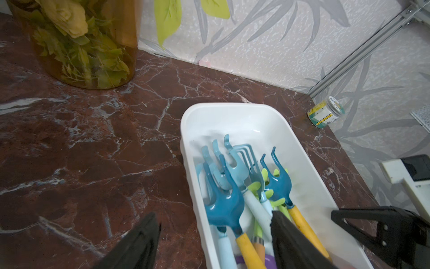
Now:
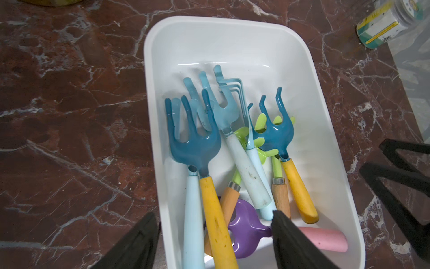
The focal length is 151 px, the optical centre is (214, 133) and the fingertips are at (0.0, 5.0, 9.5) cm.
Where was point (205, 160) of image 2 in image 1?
[235, 218]
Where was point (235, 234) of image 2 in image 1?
out of view
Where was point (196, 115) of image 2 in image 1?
[213, 176]
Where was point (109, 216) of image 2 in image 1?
out of view
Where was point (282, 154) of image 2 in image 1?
[287, 202]
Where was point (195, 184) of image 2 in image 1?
[228, 245]
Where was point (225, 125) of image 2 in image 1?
[239, 183]
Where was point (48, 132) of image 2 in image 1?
[66, 205]
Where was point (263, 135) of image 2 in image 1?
[269, 187]
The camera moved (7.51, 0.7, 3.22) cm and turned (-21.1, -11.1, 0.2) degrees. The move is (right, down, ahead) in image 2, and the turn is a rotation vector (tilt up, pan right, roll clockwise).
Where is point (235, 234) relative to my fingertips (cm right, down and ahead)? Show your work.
Same point in image 1: out of view, so can't triangulate
Depth by eye ~ 21.9 cm
Right of the camera ~ 3.1 cm
Down from the camera ~ 13.7 cm
From the fingertips = (right, down, depth) - fingertips = (3.1, 13.7, 21.9) - (0.0, 5.0, 9.5) = (3.1, 8.7, 12.4) cm
Is that point where the fingertips would close? no
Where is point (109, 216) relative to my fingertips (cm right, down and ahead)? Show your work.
Same point in image 1: out of view, so can't triangulate
Depth by eye ~ 19.2 cm
Right of the camera ~ -13.4 cm
Down from the camera ~ 9.9 cm
From the fingertips = (right, down, depth) - fingertips = (-13.4, 9.9, 19.2) - (0.0, 5.0, 9.5) = (-13.4, 4.9, 9.7) cm
Is that point where the fingertips would close? no
